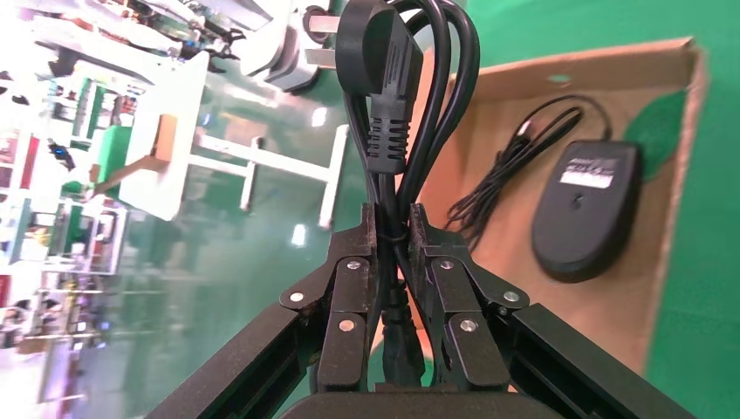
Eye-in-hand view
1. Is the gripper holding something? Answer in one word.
Yes
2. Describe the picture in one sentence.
A black gripper holds a bundled black power cord near an open cardboard box containing an upside-down black mouse with its cable, on a green surface in a large, cluttered room.
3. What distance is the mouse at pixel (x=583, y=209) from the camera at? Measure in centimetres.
approximately 26.1 cm
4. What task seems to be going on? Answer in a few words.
Moving a bundled power cord
